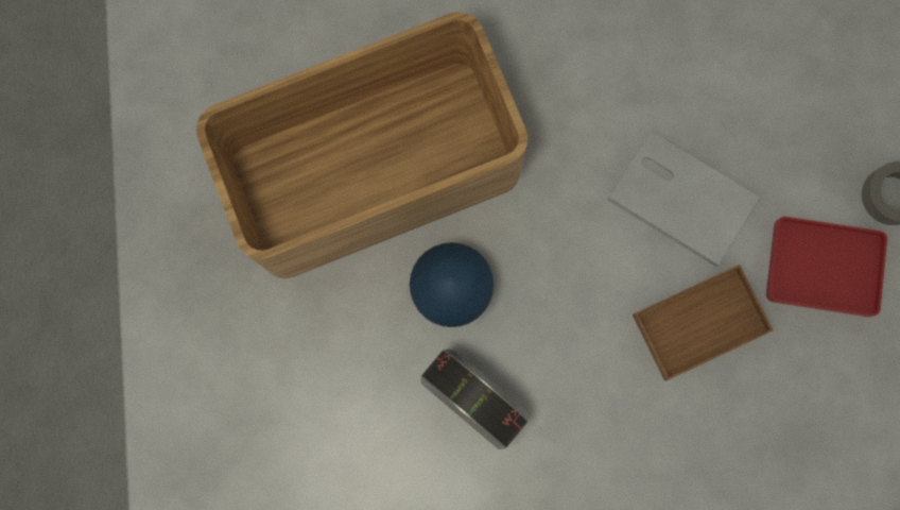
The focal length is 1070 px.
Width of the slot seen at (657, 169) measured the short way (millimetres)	9 mm
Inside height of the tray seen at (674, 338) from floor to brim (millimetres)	11 mm
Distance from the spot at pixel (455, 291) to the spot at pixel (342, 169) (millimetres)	156 mm
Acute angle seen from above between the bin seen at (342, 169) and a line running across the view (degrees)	22°
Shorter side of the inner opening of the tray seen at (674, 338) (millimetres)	55 mm
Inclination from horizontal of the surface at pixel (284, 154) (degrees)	0°
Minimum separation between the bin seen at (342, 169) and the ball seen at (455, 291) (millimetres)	26 mm
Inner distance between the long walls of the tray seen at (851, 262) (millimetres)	66 mm
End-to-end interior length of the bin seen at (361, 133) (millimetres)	215 mm
